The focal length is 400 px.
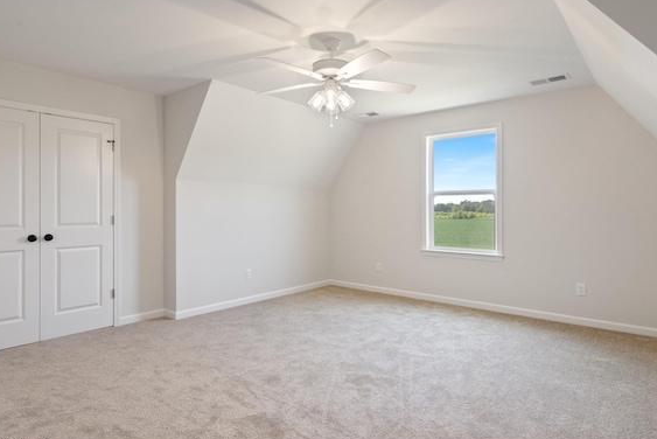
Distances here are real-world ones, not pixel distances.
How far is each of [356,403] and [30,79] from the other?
3.86 m

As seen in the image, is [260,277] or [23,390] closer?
[23,390]

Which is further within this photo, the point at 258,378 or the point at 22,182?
the point at 22,182

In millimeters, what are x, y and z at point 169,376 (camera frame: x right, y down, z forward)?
(-1141, 1128, 2845)

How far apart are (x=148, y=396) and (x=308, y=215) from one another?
376cm

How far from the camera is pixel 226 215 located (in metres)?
4.91

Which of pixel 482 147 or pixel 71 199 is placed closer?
pixel 71 199

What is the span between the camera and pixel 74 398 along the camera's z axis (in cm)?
249

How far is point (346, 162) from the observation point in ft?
20.0

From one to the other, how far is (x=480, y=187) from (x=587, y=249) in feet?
4.37

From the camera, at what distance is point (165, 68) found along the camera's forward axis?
3.53 m

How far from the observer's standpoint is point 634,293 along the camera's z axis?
3842 millimetres

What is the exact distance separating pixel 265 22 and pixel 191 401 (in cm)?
250

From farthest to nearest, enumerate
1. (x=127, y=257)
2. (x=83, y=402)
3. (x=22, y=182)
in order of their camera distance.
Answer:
(x=127, y=257)
(x=22, y=182)
(x=83, y=402)

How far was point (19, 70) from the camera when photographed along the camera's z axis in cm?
346

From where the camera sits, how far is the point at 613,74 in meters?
2.82

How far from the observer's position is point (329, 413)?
2.33 m

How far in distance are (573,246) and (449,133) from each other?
1916 millimetres

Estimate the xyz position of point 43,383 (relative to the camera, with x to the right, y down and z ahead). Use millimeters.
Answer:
(-1960, 1129, 2711)

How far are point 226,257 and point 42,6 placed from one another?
3085 mm

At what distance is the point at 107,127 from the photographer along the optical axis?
13.3ft

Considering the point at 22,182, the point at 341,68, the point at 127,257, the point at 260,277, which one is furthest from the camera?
the point at 260,277

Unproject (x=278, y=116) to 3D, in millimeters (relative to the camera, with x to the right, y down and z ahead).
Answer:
(-592, -1218, 4685)
